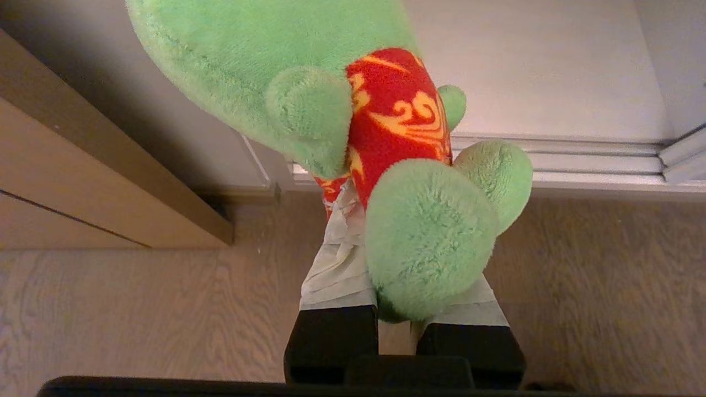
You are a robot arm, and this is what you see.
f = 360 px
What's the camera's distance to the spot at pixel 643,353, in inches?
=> 26.1 in
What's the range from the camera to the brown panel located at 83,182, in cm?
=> 37.5 cm
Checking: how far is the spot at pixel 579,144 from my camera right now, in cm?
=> 71.8 cm
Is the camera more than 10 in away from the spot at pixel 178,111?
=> yes
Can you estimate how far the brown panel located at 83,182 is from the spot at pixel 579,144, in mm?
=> 821 mm
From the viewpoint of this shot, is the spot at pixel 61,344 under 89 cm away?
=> yes
